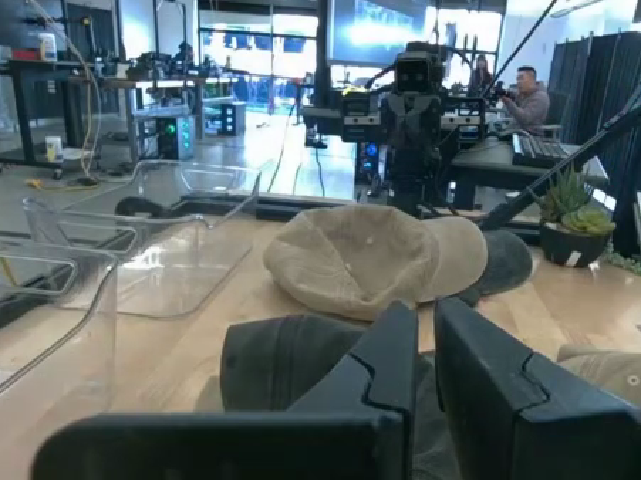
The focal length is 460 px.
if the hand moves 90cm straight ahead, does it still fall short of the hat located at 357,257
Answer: no
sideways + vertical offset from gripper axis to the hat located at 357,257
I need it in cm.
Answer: left: 3.7cm, down: 16.0cm
